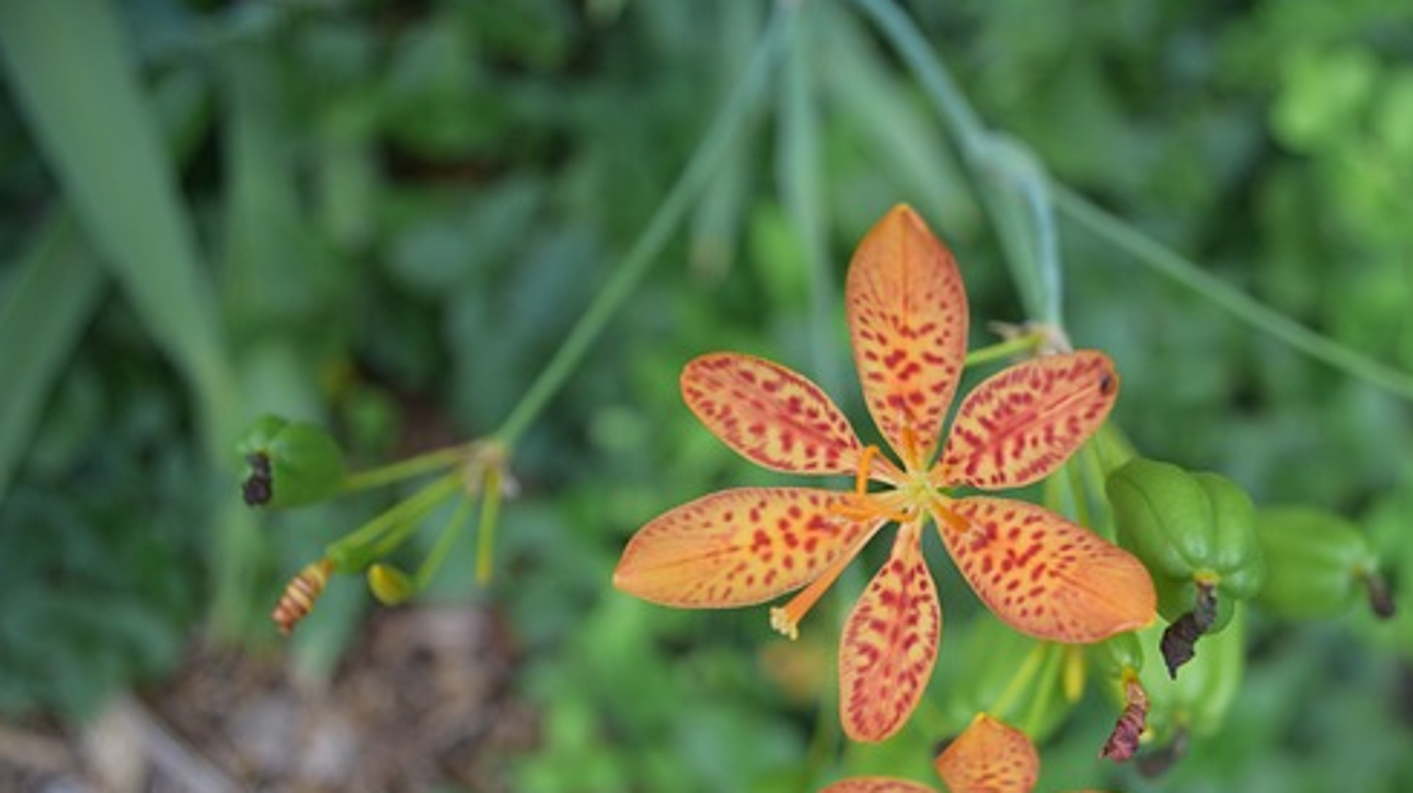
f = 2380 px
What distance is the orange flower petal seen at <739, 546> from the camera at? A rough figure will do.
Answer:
22 cm from the camera.
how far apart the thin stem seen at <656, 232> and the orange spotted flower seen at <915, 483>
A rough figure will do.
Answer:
Close to 6 cm.
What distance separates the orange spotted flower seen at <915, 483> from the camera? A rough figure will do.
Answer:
The camera is 23 cm from the orange spotted flower seen at <915, 483>.
